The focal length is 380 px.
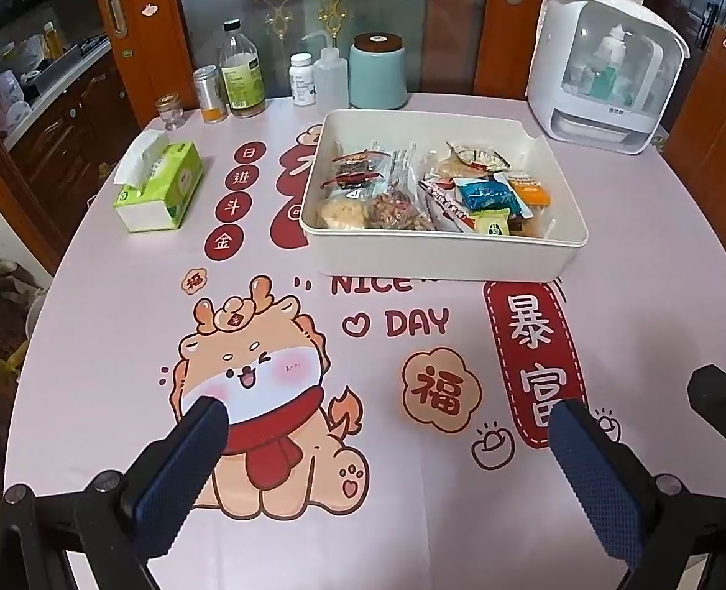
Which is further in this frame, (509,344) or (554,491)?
(509,344)

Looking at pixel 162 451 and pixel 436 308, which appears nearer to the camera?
pixel 162 451

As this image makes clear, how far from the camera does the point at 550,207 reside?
17.83 inches

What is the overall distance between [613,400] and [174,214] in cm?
60.3

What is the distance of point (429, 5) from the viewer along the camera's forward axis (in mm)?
580

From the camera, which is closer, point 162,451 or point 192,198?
point 162,451

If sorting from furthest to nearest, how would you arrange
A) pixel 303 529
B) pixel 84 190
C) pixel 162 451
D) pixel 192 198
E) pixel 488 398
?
pixel 84 190, pixel 192 198, pixel 488 398, pixel 303 529, pixel 162 451

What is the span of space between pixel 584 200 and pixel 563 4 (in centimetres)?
34.2

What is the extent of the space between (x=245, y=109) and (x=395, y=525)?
70.8 centimetres

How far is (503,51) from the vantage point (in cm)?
62.9

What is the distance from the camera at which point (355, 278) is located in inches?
17.51

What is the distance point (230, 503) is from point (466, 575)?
0.226 metres

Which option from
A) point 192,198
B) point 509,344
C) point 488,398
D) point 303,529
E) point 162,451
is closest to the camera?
point 162,451

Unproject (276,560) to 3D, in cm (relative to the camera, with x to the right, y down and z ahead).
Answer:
(-8.1, 23.8, 27.8)

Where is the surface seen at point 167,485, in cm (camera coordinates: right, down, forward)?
(-4.7, 4.5, 7.4)

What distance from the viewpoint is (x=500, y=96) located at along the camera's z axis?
0.719 meters

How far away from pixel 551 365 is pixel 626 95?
52.8 cm

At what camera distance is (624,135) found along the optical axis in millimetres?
562

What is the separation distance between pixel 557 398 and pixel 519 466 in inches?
3.38

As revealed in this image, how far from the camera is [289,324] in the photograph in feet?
1.353

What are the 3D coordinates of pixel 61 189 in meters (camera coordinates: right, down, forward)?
(-1.198, -0.410, 1.120)

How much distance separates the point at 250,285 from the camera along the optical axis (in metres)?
0.443

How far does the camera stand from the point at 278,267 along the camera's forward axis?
45.8cm
